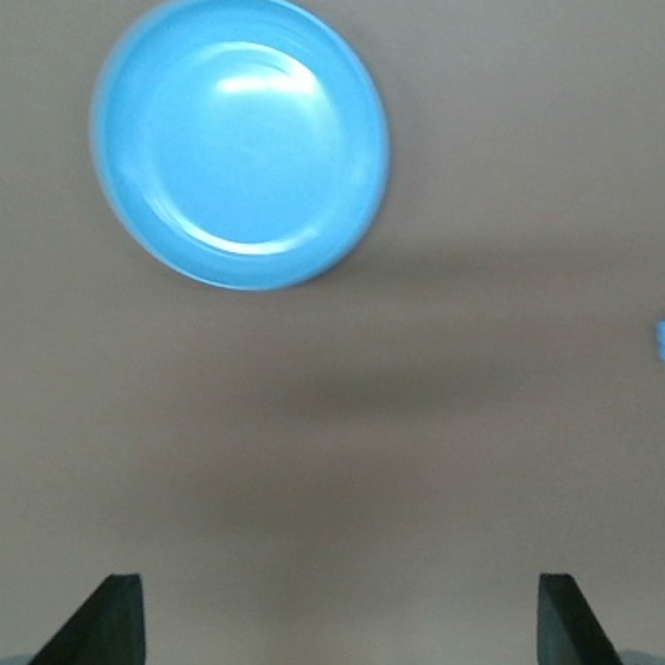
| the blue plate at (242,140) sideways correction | left: 91 mm |
